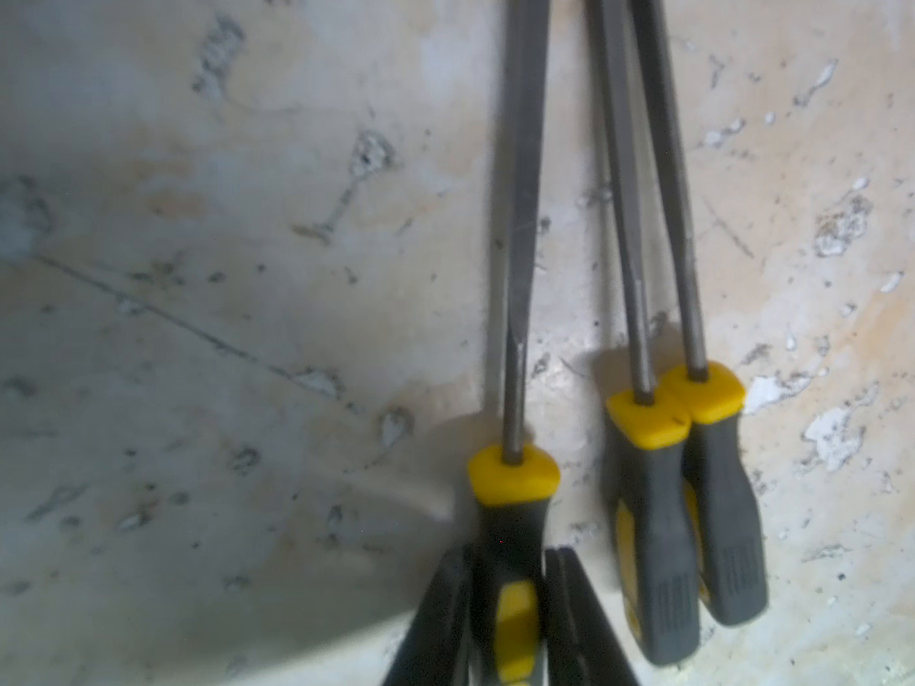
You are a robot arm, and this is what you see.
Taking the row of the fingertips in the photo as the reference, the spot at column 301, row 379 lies above it.
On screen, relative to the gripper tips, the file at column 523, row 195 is higher.
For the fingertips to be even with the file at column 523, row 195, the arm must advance 0.012 m.
